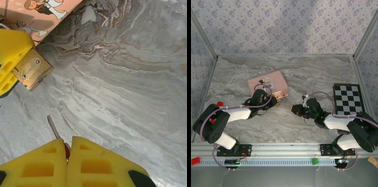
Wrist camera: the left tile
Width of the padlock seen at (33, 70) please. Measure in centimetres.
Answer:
Around 2.9 cm.
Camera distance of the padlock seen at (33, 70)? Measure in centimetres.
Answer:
Around 17.0 cm.
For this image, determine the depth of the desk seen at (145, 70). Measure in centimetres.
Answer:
Around 13.9 cm.
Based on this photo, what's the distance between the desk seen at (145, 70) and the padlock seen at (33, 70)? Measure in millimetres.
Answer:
Around 90 mm.
